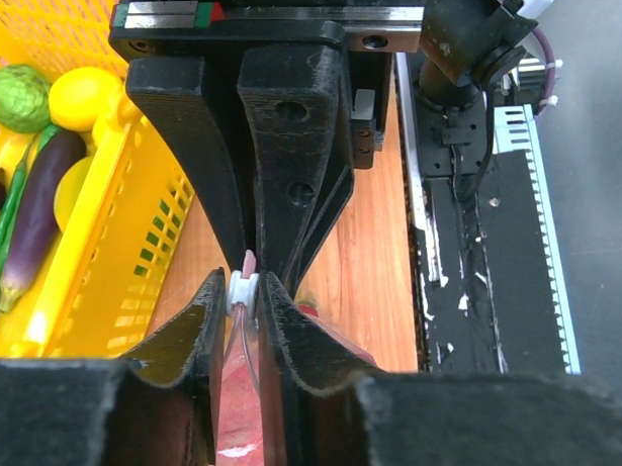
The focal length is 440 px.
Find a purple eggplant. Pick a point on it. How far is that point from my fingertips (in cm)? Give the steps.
Where the fingertips would meet: pixel (242, 279), depth ≈ 14.9 cm
Purple eggplant: pixel (64, 152), depth ≈ 46.9 cm
Ahead = object depth − fingertip depth = 46.9 − 14.9 = 32.0 cm
Right of the fingertips ≈ -19.5 cm
Down from the fingertips ≈ -9.9 cm
Distance = √(ahead² + right² + down²) = √(32.0² + (-19.5)² + (-9.9)²) = 38.8 cm
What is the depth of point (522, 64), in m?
0.458
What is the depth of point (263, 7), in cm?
10.6
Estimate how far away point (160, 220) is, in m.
0.393
